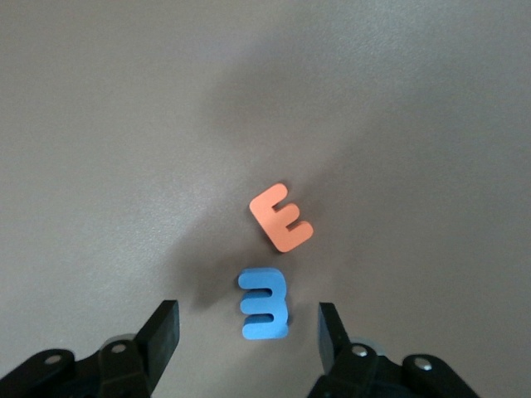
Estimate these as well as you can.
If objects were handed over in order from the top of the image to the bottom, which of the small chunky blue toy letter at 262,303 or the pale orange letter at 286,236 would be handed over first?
the pale orange letter
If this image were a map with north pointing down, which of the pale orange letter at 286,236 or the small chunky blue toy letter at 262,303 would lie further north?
the small chunky blue toy letter
